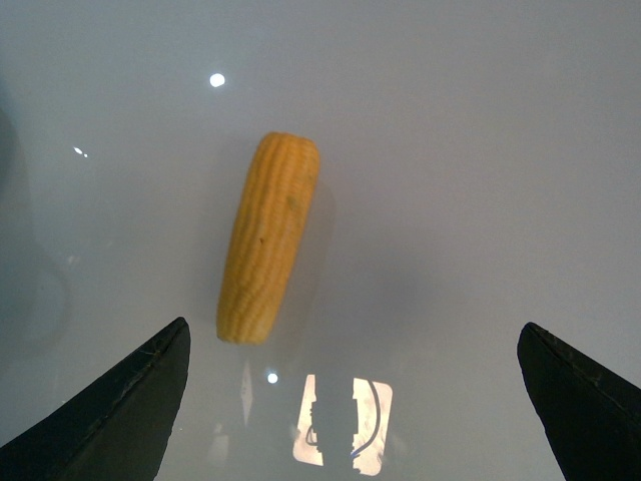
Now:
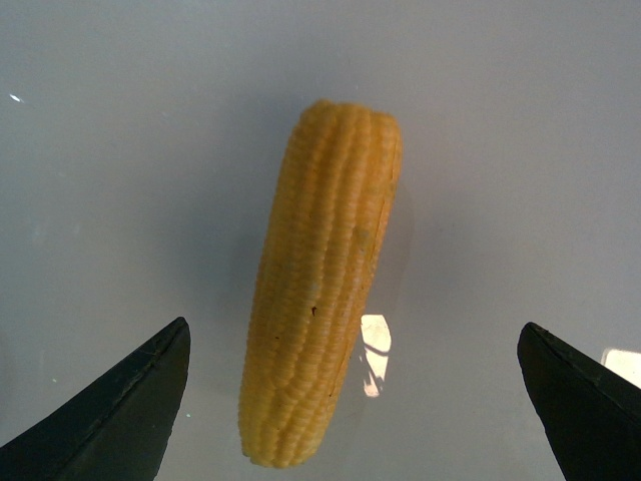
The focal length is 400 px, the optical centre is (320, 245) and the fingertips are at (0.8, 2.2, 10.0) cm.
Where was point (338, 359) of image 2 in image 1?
[276, 273]
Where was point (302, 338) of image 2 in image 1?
[254, 257]
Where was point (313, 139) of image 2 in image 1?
[265, 150]
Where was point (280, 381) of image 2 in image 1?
[241, 282]
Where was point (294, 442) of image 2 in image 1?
[248, 323]
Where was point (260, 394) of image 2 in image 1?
[229, 292]
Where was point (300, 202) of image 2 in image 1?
[256, 182]
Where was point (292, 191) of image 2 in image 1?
[252, 178]
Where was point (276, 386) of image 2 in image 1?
[239, 285]
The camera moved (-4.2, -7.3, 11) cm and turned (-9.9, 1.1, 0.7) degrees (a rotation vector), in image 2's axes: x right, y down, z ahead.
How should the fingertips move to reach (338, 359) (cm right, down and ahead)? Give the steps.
Match in image 1: (276, 273)
Lens distortion: small
Without the rotation = (276, 273) rotated by (9.9, -1.1, -0.7) degrees = (268, 204)
Shift in y = 204 - 359 = -155 px
Pixels from centre = 204 - 245 = -41 px
Depth = (focal length · move down - pixels from centre · move ahead) / shift = (400 · (-7.3) - (-41) · 11) / (-155) = (-2920 - (-451)) / (-155) = -2469 / (-155) = 15.9 cm
Right of the camera = (x - centre x) · depth / focal length = (338 - 320) · 15.9 / 400 = 0.7 cm
Down from the camera = (y - centre y) · depth / focal length = (359 - 245) · 15.9 / 400 = 4.5 cm
From the fingertips = (right, down, depth) - fingertips = (0.7, 4.5, 15.9) - (0.8, 2.2, 10.0) = (-0.1, 2.3, 5.9) cm
Between the fingers? no
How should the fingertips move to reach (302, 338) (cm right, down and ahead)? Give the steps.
Match in image 1: (254, 257)
Lens distortion: small
Without the rotation = (254, 257) rotated by (9.9, -1.1, -0.7) degrees = (245, 188)
Shift in y = 188 - 338 = -150 px
Pixels from centre = 188 - 245 = -57 px
Depth = (focal length · move down - pixels from centre · move ahead) / shift = (400 · (-7.3) - (-57) · 11) / (-150) = (-2920 - (-627)) / (-150) = -2293 / (-150) = 15.3 cm
Right of the camera = (x - centre x) · depth / focal length = (302 - 320) · 15.3 / 400 = -0.7 cm
Down from the camera = (y - centre y) · depth / focal length = (338 - 245) · 15.3 / 400 = 3.6 cm
From the fingertips = (right, down, depth) - fingertips = (-0.7, 3.6, 15.3) - (0.8, 2.2, 10.0) = (-1.5, 1.4, 5.3) cm
Between the fingers? no
